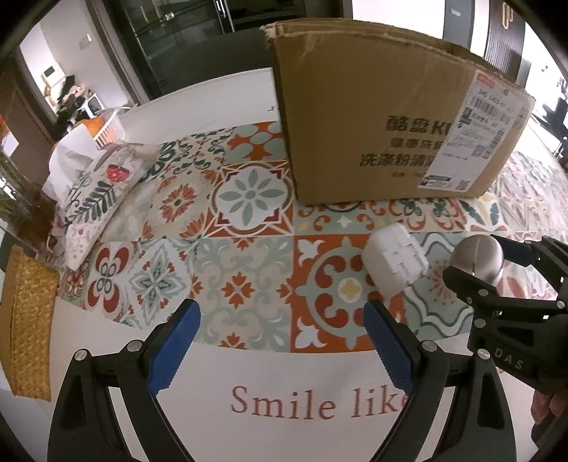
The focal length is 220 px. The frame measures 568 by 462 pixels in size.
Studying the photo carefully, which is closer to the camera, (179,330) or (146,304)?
(179,330)

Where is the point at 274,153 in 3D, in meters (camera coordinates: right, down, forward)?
(-0.009, -0.109, 0.254)

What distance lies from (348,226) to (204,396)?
19.9 centimetres

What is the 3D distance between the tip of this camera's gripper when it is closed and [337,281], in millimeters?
63

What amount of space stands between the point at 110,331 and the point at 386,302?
0.29m

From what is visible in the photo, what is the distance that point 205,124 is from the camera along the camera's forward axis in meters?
0.32

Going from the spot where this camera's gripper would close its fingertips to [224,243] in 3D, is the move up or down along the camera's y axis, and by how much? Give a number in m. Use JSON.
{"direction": "up", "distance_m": 0.033}

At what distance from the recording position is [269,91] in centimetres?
35.0

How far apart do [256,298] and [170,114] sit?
0.45 metres

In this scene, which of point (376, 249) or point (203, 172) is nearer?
point (376, 249)

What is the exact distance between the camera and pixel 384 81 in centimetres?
9.2

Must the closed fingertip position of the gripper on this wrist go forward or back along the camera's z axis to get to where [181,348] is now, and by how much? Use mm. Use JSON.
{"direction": "back", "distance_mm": 44}

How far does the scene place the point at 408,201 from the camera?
197 millimetres

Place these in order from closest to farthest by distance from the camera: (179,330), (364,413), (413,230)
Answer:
(179,330), (364,413), (413,230)

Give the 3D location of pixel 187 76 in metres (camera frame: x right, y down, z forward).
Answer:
(-0.696, -1.214, 1.157)

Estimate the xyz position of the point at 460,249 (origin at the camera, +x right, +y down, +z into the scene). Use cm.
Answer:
(14.5, 0.6, 13.4)

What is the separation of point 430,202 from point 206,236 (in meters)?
0.24

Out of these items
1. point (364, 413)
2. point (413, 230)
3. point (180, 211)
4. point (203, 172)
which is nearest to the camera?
point (364, 413)

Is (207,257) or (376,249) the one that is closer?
(376,249)

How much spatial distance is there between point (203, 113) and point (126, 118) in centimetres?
37.1

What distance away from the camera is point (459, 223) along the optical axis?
17.6 centimetres

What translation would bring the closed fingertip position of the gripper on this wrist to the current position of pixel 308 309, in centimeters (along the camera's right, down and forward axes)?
(2.1, 1.9, 3.6)

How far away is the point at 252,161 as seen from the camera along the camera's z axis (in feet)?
0.83

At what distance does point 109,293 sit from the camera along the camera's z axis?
0.656 ft

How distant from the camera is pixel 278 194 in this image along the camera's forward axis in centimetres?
22.3

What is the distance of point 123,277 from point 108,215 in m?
0.10

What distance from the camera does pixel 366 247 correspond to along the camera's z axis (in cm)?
15.4
